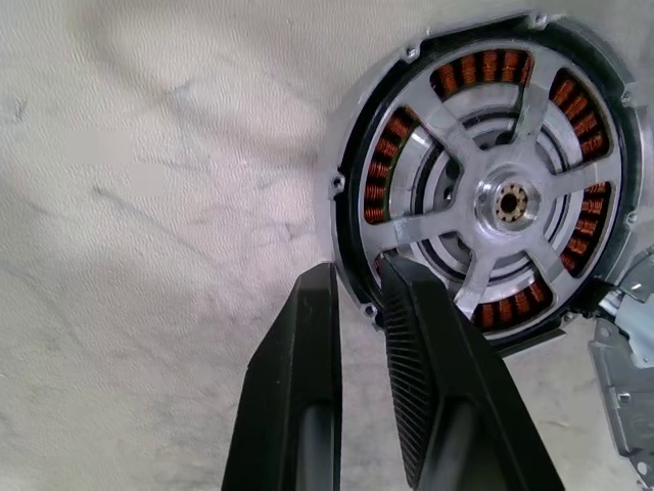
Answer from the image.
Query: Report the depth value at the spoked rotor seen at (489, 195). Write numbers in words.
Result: one hundred ten millimetres
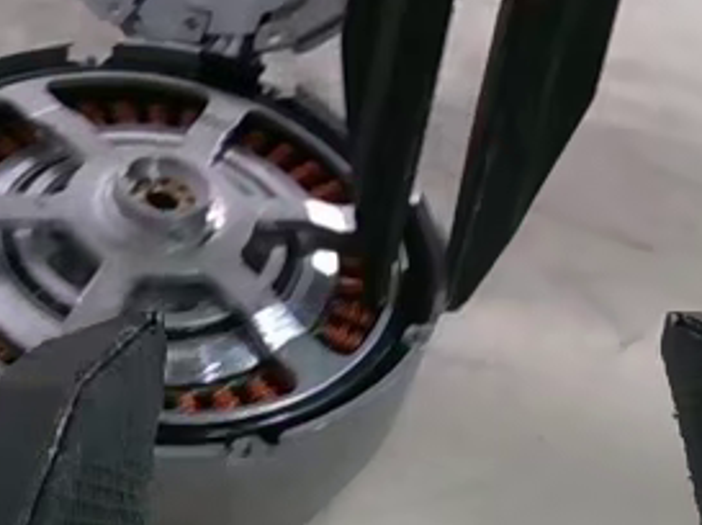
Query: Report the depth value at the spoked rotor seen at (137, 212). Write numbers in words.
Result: one hundred forty-six millimetres
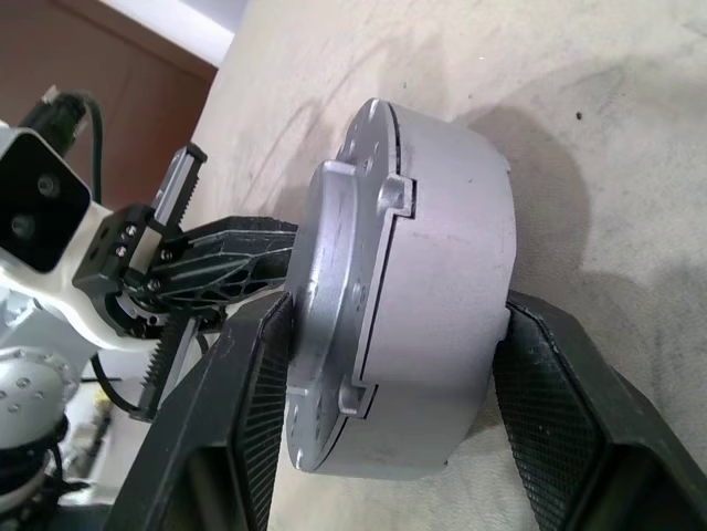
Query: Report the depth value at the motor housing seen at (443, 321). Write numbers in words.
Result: eighty millimetres
